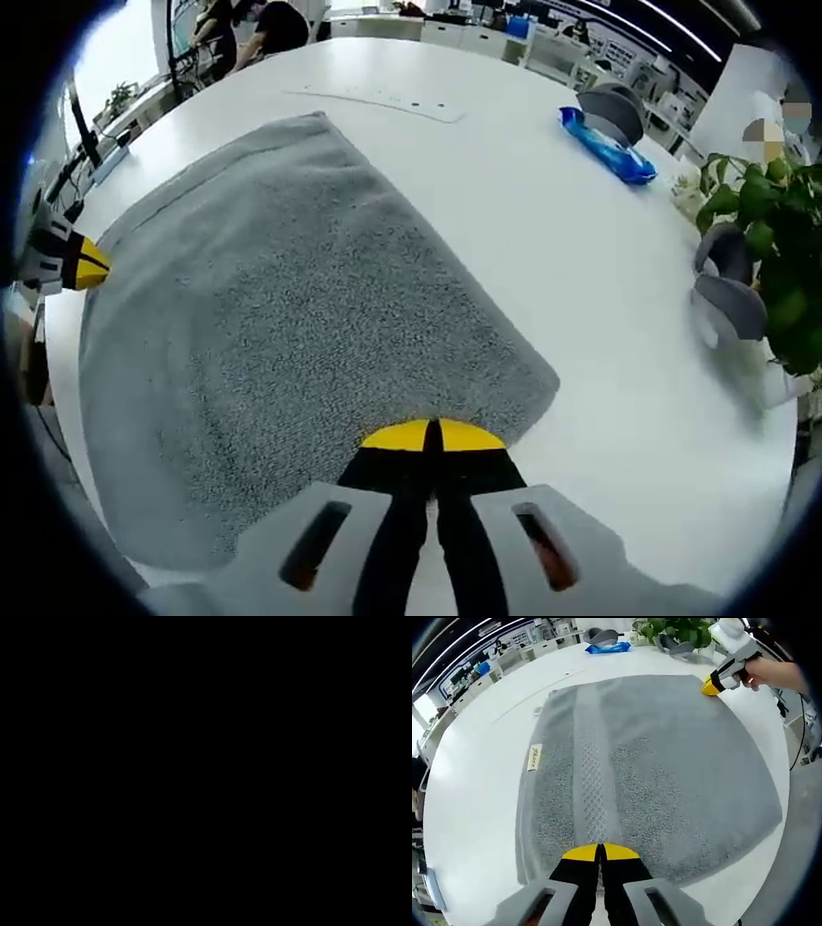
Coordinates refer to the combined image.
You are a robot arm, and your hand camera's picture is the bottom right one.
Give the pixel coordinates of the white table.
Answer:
(474, 783)

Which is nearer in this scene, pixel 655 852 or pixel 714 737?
pixel 655 852

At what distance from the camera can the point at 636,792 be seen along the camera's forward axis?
13.7 cm

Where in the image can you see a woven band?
(591,769)

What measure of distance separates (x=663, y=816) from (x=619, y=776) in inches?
2.30

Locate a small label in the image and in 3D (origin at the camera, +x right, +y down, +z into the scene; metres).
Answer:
(534, 757), at (-0.109, -0.020, 0.172)

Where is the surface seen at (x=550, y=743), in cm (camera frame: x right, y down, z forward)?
(-8.8, -3.9, 18.0)

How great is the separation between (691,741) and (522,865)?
0.776 ft

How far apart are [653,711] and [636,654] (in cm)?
39.3

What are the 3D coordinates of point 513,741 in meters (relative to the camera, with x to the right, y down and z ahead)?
(-0.172, -0.054, 0.195)

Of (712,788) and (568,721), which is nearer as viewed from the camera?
(712,788)

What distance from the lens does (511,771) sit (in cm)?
16.4

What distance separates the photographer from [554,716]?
0.210 metres

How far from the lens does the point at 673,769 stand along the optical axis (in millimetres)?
145

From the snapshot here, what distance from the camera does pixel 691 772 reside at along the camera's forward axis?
5.60 inches

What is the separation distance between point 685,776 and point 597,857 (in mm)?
114

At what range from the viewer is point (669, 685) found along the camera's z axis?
240 mm

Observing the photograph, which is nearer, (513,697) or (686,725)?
(686,725)

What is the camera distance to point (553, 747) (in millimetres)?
175

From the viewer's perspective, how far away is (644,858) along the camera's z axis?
106 millimetres

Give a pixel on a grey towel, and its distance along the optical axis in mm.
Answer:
[667,769], 146 mm
